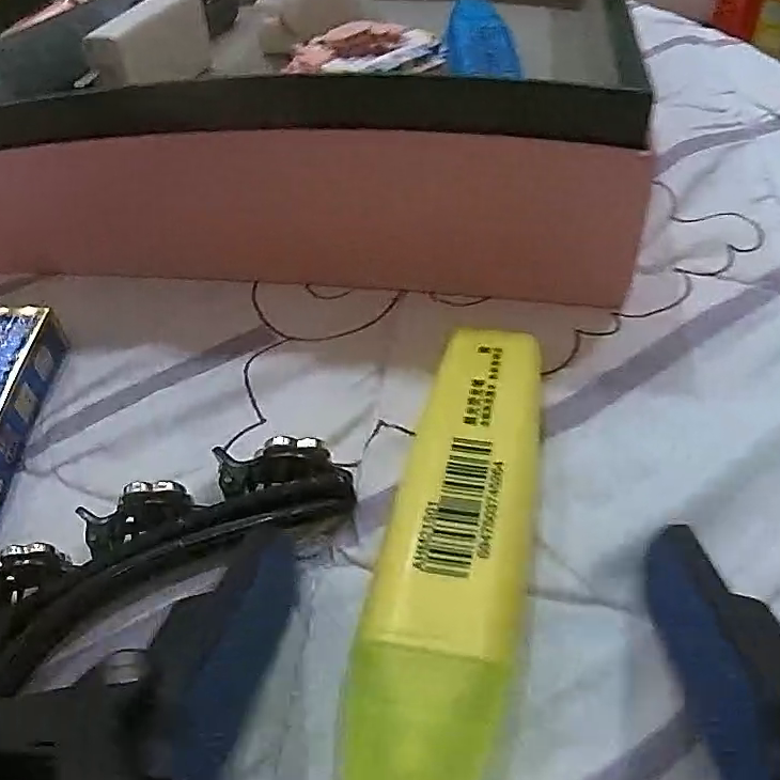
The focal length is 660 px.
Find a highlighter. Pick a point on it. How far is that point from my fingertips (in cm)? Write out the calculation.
Where the fingertips would meet: at (471, 553), depth ~ 12.9 cm
Highlighter: at (453, 578), depth ~ 10.0 cm
Ahead = object depth - fingertip depth = 10.0 - 12.9 = -2.9 cm
Right of the fingertips ~ -0.3 cm
Down from the fingertips ~ -0.4 cm
Straight-line distance = sqrt(ahead**2 + right**2 + down**2) = sqrt((-2.9)**2 + (-0.3)**2 + (-0.4)**2) = 2.9 cm
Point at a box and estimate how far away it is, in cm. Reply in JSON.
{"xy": [266, 215], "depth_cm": 15.2}
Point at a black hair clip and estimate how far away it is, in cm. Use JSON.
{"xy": [159, 546], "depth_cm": 11.3}
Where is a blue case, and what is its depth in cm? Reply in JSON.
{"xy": [480, 33], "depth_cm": 23.1}
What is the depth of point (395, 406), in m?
0.14
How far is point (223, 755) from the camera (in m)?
0.07
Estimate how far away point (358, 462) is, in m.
0.14
